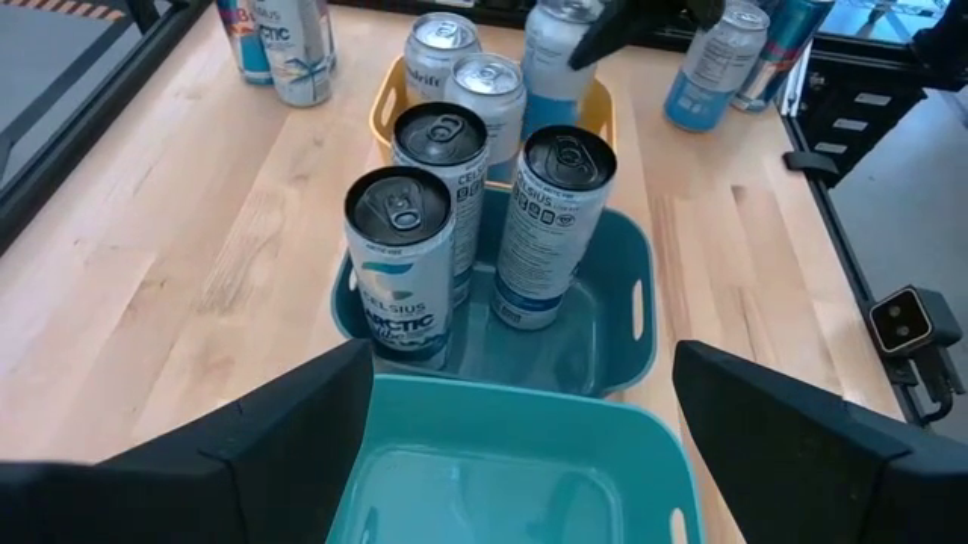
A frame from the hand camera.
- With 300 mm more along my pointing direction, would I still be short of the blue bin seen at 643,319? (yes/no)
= No
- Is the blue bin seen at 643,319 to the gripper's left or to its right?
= right
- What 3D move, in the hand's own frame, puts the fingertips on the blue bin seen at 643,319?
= Right: 93 mm, down: 84 mm, forward: 203 mm
